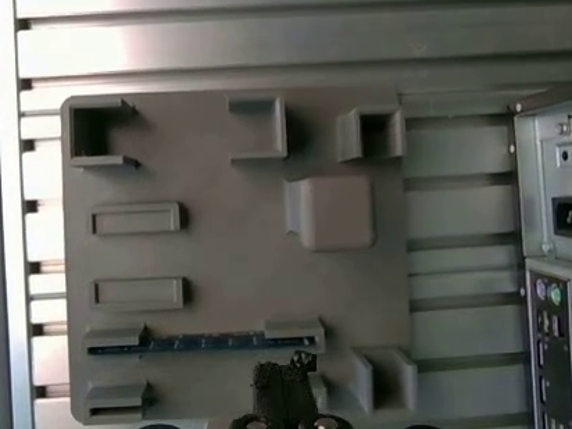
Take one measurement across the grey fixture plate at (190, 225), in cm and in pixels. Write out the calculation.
Physical size: about 21.5 cm
Edge pixels: (67, 266), (404, 255)
Apparent size = sqrt((404 - 67)^2 + (266 - 255)^2) = 337 px
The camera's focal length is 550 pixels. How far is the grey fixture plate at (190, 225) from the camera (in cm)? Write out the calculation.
Depth = focal length * physical size / apparent size = 550 * 21.5 / 337 = 35.1 cm
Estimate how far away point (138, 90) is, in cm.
35.9
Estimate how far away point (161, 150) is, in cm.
35.0
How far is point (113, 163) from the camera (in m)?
0.311
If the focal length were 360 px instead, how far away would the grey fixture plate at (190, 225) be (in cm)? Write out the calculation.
Depth = focal length * physical size / apparent size = 360 * 21.5 / 337 = 23.0 cm
